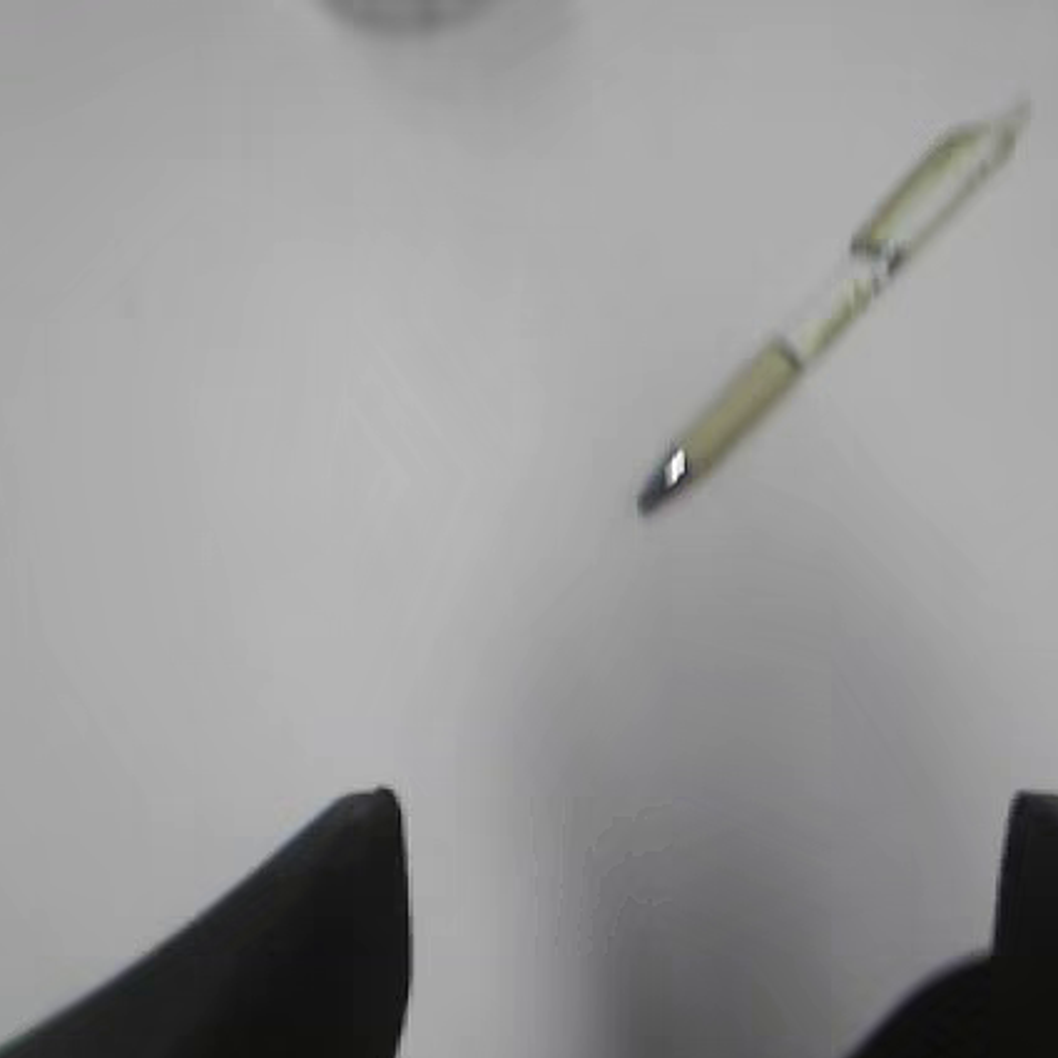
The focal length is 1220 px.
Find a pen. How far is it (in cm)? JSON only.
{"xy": [967, 150], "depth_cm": 30.6}
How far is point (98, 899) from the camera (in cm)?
28.7
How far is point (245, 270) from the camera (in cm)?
30.0
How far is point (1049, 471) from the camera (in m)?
0.308
